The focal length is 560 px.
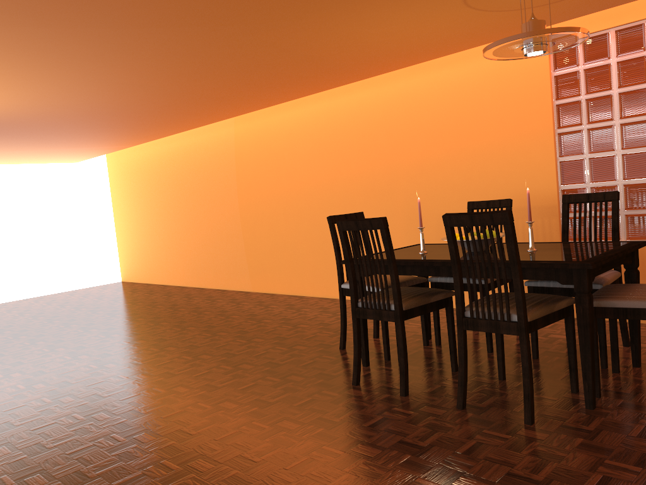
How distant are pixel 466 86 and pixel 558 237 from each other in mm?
1203

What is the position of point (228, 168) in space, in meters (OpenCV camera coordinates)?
(-1.00, -0.79, 5.93)

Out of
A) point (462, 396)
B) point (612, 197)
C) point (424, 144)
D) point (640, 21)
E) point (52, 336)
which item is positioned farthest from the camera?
point (52, 336)

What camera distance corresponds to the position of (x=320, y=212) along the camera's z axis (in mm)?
5036

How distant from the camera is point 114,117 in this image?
4.51 meters

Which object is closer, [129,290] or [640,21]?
[640,21]

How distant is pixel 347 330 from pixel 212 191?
299 cm

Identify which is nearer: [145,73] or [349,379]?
[349,379]

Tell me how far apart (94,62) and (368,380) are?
213cm

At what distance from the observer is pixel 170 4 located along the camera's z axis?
218 centimetres

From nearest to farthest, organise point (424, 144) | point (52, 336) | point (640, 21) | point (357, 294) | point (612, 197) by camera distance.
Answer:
point (357, 294) < point (612, 197) < point (640, 21) < point (424, 144) < point (52, 336)

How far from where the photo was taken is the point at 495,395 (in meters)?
2.40

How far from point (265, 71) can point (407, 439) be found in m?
2.34

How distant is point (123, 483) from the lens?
1925mm

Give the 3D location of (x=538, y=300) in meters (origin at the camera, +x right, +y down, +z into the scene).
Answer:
(0.86, 0.23, 2.23)

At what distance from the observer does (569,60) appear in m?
3.40

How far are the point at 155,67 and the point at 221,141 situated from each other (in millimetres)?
2869

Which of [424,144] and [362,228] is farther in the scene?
[424,144]

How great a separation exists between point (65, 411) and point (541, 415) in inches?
85.7

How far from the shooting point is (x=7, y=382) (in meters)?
3.34

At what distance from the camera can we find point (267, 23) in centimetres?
252

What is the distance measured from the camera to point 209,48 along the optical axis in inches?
111

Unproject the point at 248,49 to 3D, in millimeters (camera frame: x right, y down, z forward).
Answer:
(-387, -1006, 2920)
